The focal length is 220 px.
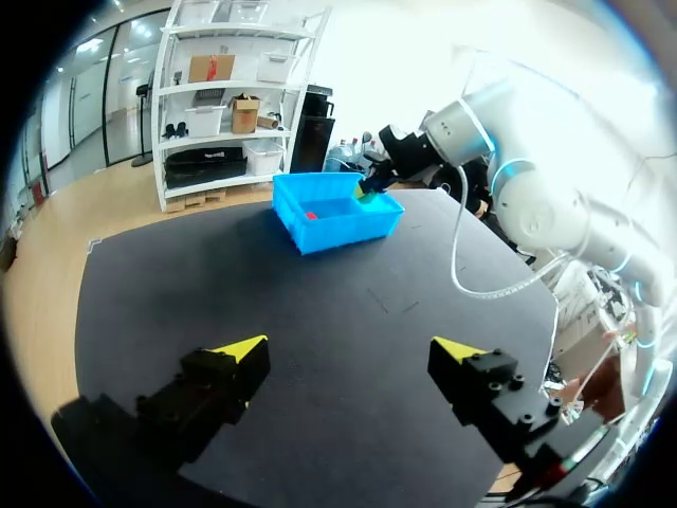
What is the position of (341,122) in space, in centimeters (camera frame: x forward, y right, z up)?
(210.6, -8.2, 149.3)

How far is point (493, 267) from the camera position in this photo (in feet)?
1.764

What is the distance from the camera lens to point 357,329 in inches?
11.51

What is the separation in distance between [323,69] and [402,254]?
2176mm

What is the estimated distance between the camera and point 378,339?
0.291 metres

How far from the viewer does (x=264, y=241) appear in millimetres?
368

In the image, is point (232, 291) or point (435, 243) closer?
point (232, 291)

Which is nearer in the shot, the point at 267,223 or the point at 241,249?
the point at 241,249

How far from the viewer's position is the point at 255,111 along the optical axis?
1.217 m

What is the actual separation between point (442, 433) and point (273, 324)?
0.872ft

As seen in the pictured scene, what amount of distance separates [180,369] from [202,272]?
0.153 meters

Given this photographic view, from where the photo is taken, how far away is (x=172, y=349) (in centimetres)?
19.1

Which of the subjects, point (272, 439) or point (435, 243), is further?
point (435, 243)

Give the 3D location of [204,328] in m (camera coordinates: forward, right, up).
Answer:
(0.227, -0.180, -0.087)

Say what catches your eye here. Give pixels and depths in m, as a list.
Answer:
- dark table (318, 297): 0.316 m

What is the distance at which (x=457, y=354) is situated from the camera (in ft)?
0.271

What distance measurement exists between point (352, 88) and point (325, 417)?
8.579ft

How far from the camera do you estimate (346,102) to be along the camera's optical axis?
1965mm
